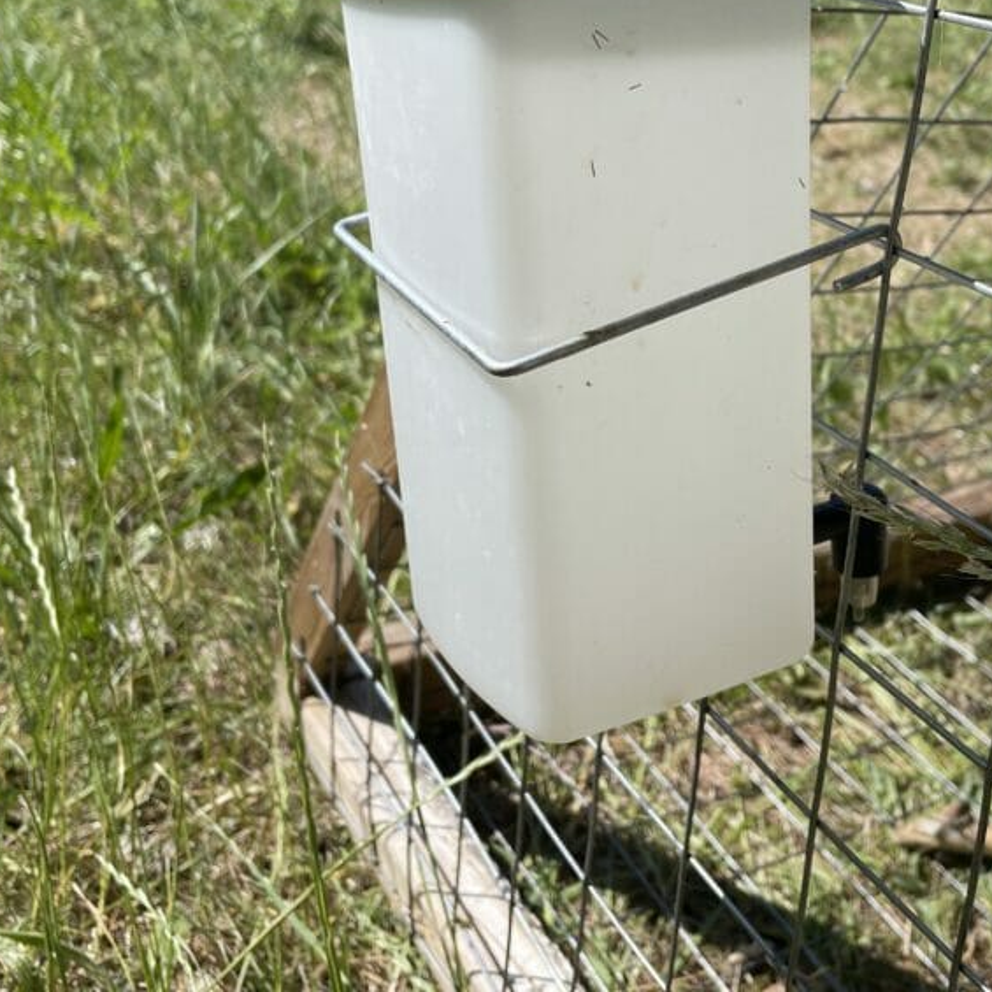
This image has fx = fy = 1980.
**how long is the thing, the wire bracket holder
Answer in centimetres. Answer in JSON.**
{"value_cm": 10.8}

